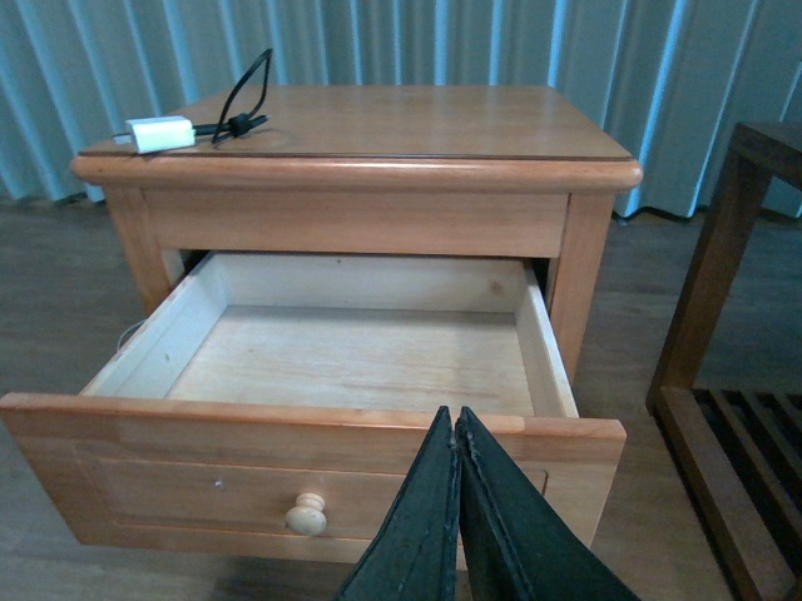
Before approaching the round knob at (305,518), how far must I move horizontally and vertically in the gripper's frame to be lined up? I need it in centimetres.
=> 6.7 centimetres left / 19.5 centimetres down.
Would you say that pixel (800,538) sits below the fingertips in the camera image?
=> Yes.
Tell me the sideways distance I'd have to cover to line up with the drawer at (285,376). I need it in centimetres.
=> 12.1 centimetres left.
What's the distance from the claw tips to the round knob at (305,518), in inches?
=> 9.4 inches.
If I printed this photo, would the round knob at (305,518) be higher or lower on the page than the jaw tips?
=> Lower.
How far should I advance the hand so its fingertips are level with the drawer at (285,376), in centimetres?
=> 30.5 centimetres.
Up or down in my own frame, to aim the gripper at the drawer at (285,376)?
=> Down.
